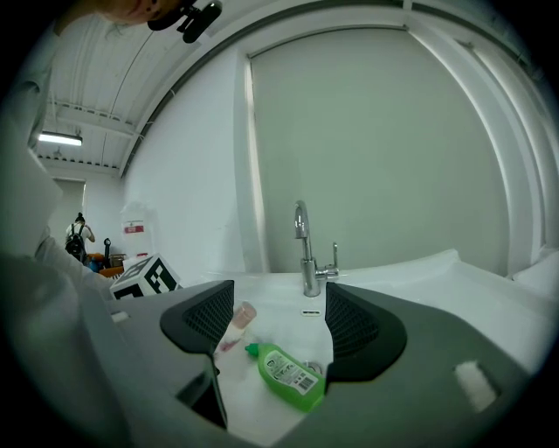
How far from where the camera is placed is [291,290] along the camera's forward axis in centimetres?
37.7

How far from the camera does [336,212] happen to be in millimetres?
511

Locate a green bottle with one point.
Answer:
(289, 378)

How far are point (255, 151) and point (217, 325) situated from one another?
0.73 metres

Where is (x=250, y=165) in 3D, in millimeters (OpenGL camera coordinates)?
(-150, 263, -612)

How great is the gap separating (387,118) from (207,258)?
3.526 ft

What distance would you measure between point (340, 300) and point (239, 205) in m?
0.50

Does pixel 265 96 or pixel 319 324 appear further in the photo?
pixel 265 96

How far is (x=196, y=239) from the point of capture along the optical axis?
61.0 cm

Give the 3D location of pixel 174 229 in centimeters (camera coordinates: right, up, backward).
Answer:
(-68.5, -6.6, -71.3)

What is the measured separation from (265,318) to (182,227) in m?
0.67

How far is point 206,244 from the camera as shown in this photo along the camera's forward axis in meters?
0.58

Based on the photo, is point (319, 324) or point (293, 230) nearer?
point (319, 324)

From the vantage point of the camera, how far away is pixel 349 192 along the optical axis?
0.49 metres

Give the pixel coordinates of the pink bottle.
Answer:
[234,325]

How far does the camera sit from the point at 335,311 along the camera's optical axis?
7.2cm

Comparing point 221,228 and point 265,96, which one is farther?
point 265,96

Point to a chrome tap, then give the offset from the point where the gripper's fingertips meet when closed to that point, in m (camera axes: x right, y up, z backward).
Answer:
(307,250), offset (0.077, -0.031, -0.238)

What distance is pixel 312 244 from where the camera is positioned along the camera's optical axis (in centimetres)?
54.6

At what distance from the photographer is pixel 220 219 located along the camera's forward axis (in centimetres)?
54.0
